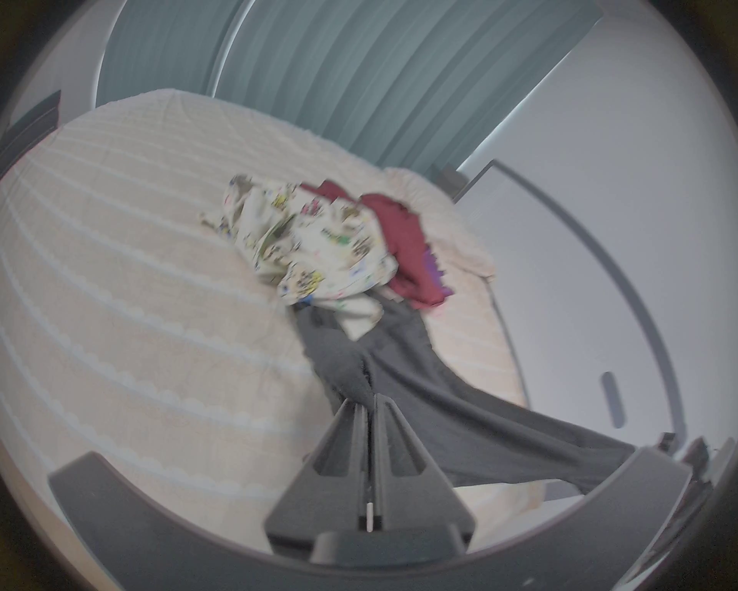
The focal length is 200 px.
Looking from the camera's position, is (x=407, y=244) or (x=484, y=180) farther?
(x=484, y=180)

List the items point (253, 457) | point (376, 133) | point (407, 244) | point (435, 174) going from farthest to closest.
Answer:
point (435, 174) → point (376, 133) → point (407, 244) → point (253, 457)

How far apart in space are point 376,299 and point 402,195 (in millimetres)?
686

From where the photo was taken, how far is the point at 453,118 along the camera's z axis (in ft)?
3.281

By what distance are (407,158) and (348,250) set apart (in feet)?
4.537

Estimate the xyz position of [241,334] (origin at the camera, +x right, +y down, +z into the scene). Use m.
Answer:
(-0.158, 0.048, 0.221)

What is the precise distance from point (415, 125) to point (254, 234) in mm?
1398

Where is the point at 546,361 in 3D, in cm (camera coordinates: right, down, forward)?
(54.6, 20.2, 46.7)

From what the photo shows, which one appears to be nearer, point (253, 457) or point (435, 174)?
point (253, 457)

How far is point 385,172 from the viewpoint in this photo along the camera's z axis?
3.273ft

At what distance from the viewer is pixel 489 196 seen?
0.885 metres

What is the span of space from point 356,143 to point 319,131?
0.265m

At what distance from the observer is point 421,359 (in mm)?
276

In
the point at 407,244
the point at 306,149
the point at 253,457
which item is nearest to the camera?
the point at 253,457

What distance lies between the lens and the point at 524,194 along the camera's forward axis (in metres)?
0.695

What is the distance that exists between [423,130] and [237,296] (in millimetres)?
1511

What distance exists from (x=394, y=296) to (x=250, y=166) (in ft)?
1.610

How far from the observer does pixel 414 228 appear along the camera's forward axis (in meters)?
0.418

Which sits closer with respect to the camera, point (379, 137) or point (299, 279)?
point (299, 279)

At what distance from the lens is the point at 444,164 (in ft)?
4.263

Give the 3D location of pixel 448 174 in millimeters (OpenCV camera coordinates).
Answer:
(559, -846, 1201)

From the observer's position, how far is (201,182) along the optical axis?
11.88 inches

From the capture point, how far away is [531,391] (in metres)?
0.472
